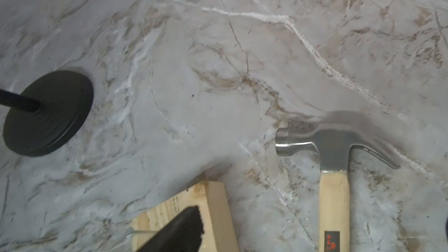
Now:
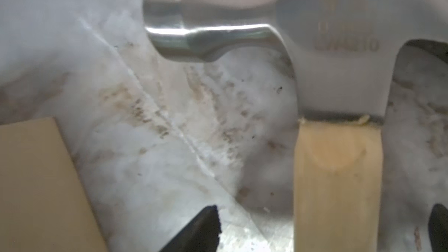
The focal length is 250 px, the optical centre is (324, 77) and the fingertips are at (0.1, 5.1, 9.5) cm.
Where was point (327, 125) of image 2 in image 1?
[329, 173]
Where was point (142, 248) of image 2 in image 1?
[252, 242]
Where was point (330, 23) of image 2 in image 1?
[329, 140]
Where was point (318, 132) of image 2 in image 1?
[327, 174]
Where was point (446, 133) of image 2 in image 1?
[374, 181]
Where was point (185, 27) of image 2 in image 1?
[287, 144]
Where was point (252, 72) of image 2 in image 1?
[302, 161]
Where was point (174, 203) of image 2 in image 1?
[268, 218]
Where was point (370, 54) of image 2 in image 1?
[341, 150]
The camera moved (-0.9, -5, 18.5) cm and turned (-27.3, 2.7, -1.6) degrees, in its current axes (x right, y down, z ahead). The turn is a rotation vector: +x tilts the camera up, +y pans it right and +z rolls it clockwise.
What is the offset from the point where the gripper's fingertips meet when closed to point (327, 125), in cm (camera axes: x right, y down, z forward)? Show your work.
Same point in image 1: (329, 173)
Lens distortion: small, but non-square pixels can throw off triangulation
Depth by eye ~ 8.2 cm
Right of the camera = (x - centre x) * depth / focal length = (327 - 324) * 8.2 / 250 = 0.1 cm
Down from the camera = (y - centre y) * depth / focal length = (125 - 77) * 8.2 / 250 = 1.6 cm
Offset = (right, down, depth) - fingertips = (0.1, 1.6, 8.2) - (0.1, 5.1, 9.5) = (0.0, -3.5, -1.3) cm
Between the fingers? no
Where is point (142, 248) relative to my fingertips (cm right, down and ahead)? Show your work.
Same point in image 1: (252, 242)
Lens distortion: small
Without the rotation = (252, 242) rotated by (27.3, -2.7, 1.6) degrees = (249, 103)
Shift in y = 103 - 248 = -145 px
Pixels from centre = 103 - 77 = 26 px
Depth = (focal length * move down - pixels from centre * move ahead) / shift = (250 * (-5) - 26 * 18.5) / (-145) = (-1250 - 481) / (-145) = -1731 / (-145) = 11.9 cm
Right of the camera ~ -8.7 cm
Down from the camera ~ 7.6 cm
Offset = (right, down, depth) - fingertips = (-8.7, 7.6, 11.9) - (0.1, 5.1, 9.5) = (-8.8, 2.5, 2.4) cm
Between the fingers? no
